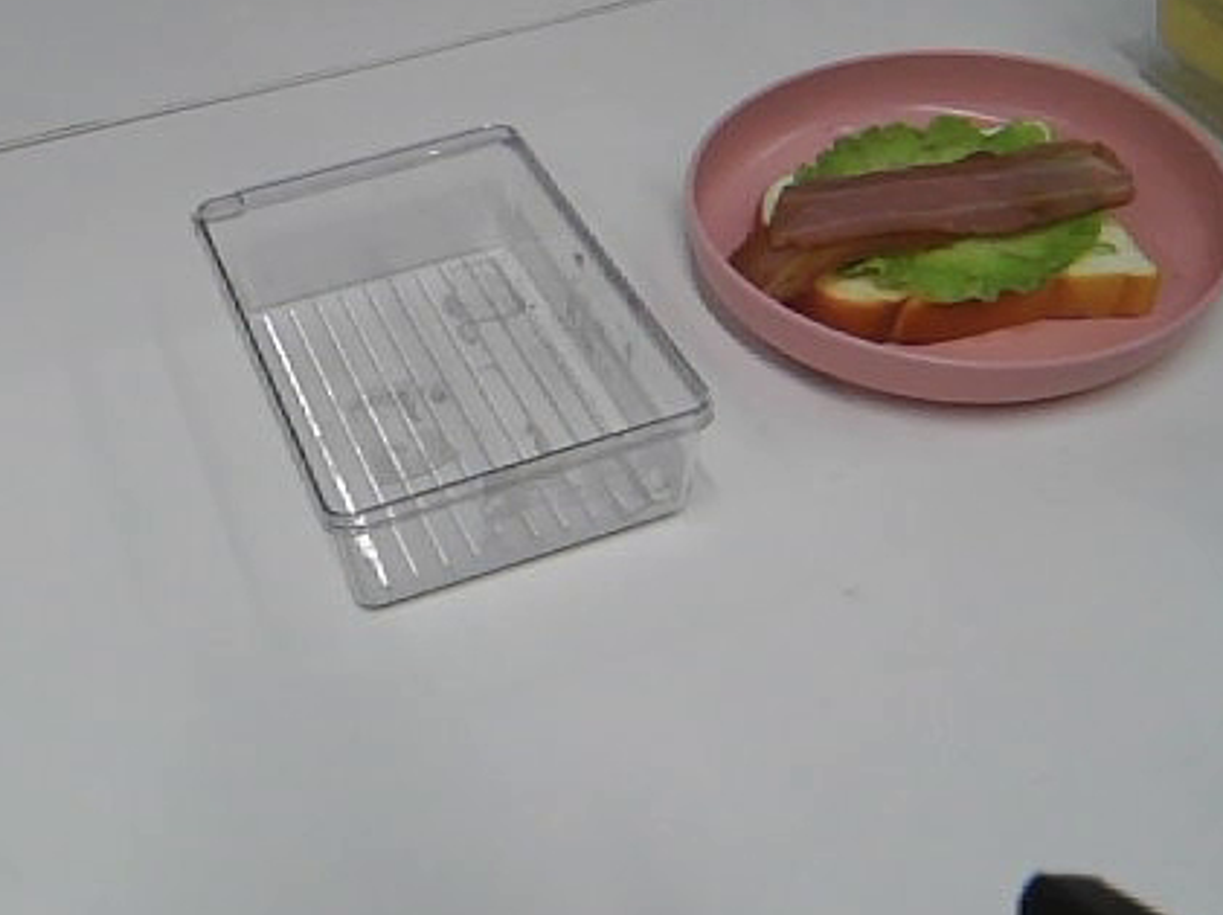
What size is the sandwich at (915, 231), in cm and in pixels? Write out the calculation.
Real size ≈ 14.6 cm
Opposite edges: (733, 256), (1121, 205)
Apparent size = √((1121 - 733)² + (256 - 205)²) = 391 px
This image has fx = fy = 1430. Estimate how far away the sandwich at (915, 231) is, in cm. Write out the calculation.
Depth = focal length · real size / apparent size = 1430 · 14.6 / 391 = 53.4 cm
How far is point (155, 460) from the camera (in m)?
0.529
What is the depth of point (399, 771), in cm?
43.2
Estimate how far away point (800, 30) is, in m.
0.709
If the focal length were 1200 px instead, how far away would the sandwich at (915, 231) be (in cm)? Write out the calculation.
Depth = focal length · real size / apparent size = 1200 · 14.6 / 391 = 44.8 cm
